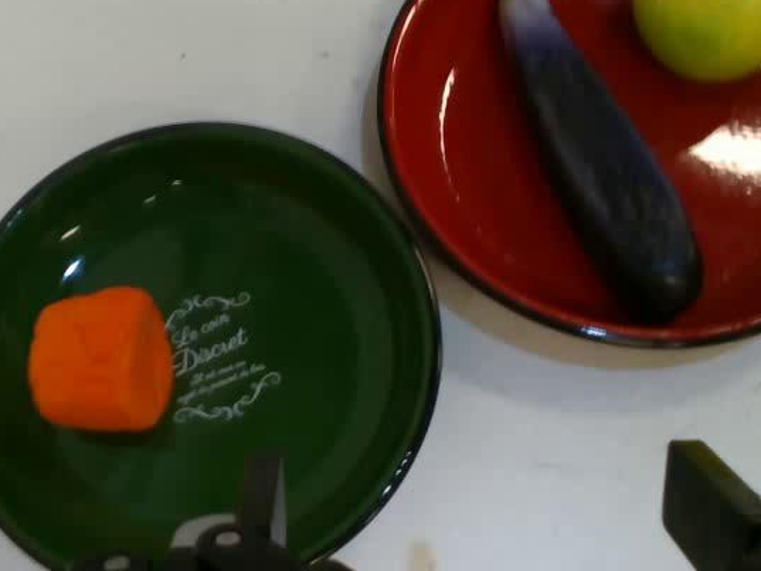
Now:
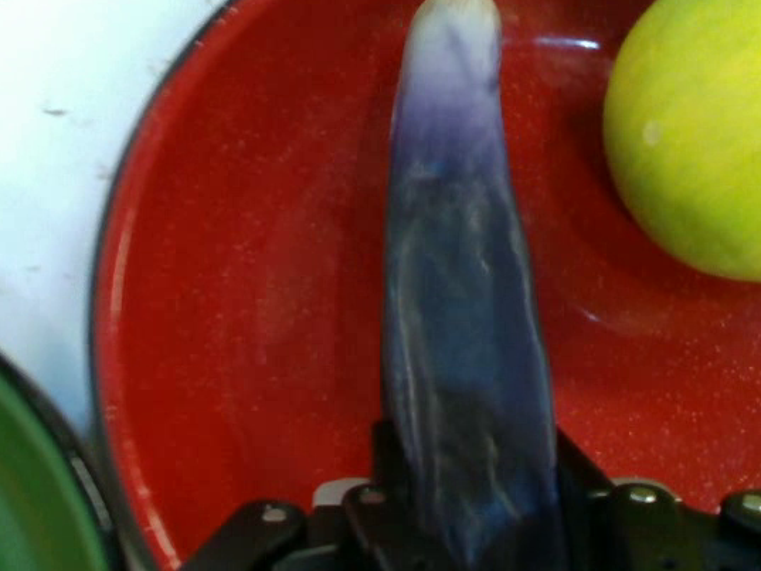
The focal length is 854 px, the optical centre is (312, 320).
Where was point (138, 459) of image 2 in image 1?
[419, 195]
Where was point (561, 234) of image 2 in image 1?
[619, 78]
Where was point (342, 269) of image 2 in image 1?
[499, 112]
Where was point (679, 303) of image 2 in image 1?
[692, 104]
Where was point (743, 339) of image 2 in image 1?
[731, 118]
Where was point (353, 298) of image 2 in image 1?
[508, 125]
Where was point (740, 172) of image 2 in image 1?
[707, 1]
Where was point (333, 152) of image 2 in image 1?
[483, 52]
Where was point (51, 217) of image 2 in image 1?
[330, 109]
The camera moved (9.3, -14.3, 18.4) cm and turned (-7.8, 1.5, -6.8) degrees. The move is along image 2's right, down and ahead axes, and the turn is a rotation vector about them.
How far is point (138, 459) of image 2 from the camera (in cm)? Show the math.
Match in image 1: (419, 195)
Lens distortion: small
Corrected for the turn = (419, 195) rotated by (7.8, -1.5, 6.8) degrees = (421, 87)
Parallax in y = 87 - 459 = -372 px
Pixels from centre = 87 - 320 = -233 px
Depth = (focal length * move down - pixels from centre * move ahead) / parallax = (854 * (-14.3) - (-233) * 18.4) / (-372) = (-12212.2 - (-4287.2)) / (-372) = -7925 / (-372) = 21.3 cm
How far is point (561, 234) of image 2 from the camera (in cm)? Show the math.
Match in image 1: (619, 78)
Lens distortion: small
Corrected for the turn = (619, 78) rotated by (7.8, -1.5, 6.8) degrees = (642, -11)
Parallax in y = -11 - 234 = -245 px
Pixels from centre = -11 - 320 = -331 px
Depth = (focal length * move down - pixels from centre * move ahead) / parallax = (854 * (-14.3) - (-331) * 18.4) / (-245) = (-12212.2 - (-6090.4)) / (-245) = -6121.8 / (-245) = 25.0 cm
